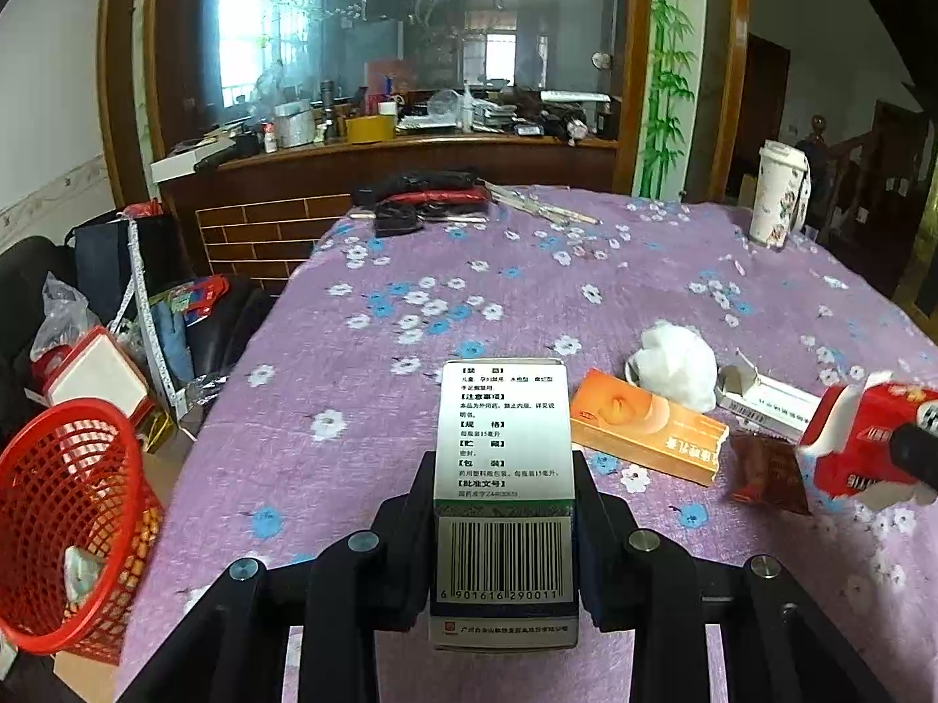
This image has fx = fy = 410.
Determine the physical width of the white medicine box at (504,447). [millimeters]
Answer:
Best guess: 34mm.
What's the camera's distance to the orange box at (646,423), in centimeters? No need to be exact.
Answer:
Roughly 24cm from the viewpoint.
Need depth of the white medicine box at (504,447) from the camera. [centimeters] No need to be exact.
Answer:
Approximately 10cm.
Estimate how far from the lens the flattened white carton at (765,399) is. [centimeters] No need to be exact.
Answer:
27cm or so.
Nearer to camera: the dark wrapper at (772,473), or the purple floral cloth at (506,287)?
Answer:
The dark wrapper, it seems.
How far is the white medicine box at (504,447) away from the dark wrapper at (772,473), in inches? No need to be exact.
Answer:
It comes to 8in.
